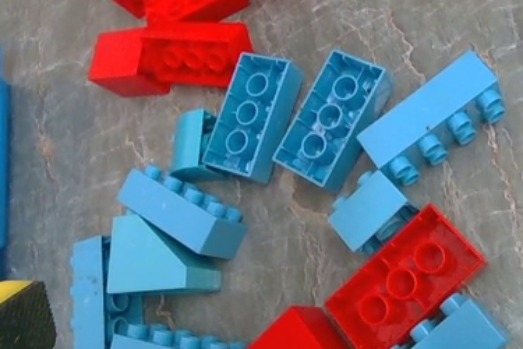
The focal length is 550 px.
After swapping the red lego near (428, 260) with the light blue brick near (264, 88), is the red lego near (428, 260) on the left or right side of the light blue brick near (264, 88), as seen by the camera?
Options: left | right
left
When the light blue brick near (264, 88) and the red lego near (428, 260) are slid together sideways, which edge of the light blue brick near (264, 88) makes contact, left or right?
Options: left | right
right
